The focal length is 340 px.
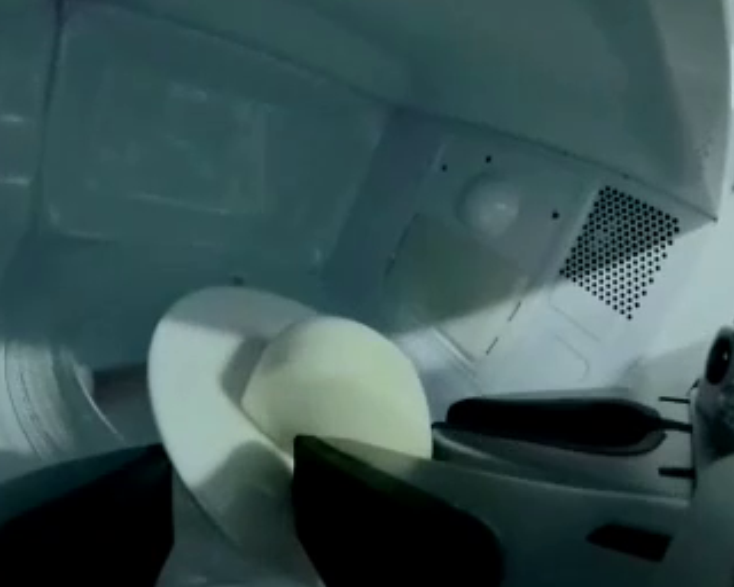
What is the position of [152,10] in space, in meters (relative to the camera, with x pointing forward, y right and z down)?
(0.148, -0.116, -0.181)

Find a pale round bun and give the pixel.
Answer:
[336,388]

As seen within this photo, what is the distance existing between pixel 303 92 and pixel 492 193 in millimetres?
161

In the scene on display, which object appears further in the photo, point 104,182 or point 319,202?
point 319,202

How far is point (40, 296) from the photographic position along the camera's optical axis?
0.413 ft

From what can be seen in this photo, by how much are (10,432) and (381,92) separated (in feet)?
1.057

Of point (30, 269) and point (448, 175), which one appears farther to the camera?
point (448, 175)

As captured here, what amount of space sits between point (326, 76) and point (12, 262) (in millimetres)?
266

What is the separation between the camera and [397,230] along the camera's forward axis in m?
0.301

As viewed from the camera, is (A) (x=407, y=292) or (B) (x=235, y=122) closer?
(B) (x=235, y=122)

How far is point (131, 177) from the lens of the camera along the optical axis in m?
0.207

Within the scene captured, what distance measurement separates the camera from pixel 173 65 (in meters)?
0.185

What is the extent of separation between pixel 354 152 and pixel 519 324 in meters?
0.200

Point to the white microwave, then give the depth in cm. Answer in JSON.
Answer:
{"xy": [180, 157], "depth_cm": 22.3}

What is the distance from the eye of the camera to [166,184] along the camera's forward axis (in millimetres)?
227

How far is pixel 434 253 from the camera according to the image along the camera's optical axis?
0.893 feet

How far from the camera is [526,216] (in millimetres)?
225

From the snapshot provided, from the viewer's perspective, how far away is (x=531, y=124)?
217 mm

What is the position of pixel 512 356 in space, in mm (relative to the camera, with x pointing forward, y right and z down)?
(226, 91, 38)

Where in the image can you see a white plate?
(207,388)
